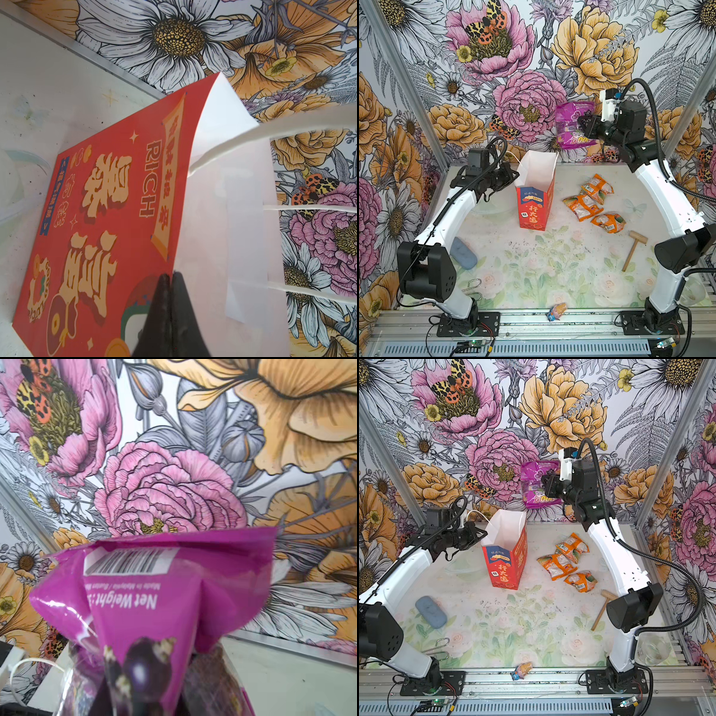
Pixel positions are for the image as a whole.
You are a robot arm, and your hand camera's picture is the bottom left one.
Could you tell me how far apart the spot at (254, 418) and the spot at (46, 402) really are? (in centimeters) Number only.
35.5

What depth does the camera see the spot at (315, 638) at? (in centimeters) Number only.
49.1

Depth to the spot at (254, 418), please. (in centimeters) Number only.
27.3

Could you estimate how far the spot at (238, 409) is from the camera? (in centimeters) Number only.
27.2

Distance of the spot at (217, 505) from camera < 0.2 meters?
no

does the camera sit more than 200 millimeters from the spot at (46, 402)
yes

